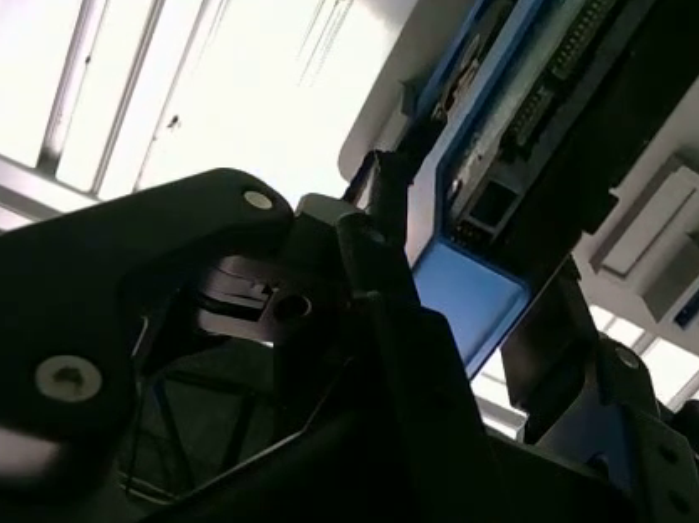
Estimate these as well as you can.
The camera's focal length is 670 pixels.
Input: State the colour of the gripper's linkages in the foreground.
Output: The gripper's linkages are black.
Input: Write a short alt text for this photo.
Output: Black robot gripper beside a blue-edged electronic part
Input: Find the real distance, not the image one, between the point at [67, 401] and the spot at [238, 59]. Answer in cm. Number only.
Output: 22.3
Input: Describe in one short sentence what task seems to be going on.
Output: A gripper seems to be handling a piece of electronic hardware.
